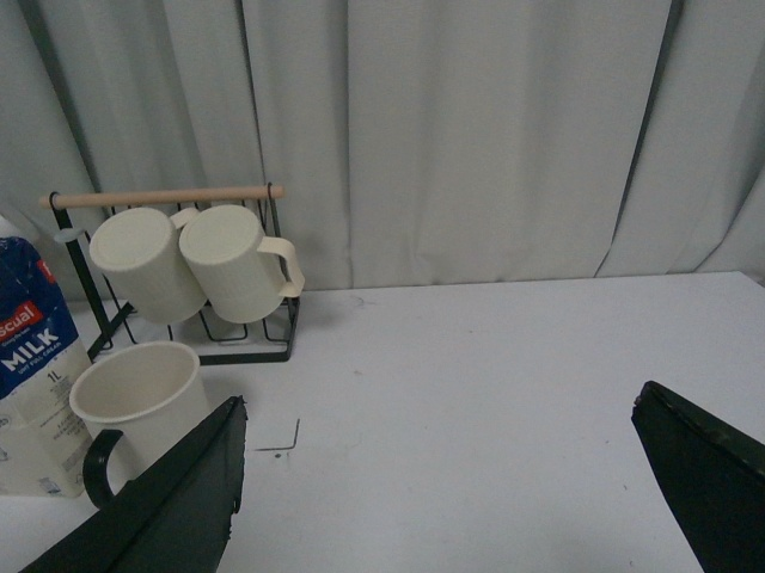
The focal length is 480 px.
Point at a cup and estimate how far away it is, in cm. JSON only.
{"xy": [227, 250], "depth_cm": 42.4}
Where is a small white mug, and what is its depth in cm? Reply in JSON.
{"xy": [145, 390], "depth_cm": 41.9}
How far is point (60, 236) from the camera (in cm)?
44.2
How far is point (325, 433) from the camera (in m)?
0.436
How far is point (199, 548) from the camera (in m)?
0.078
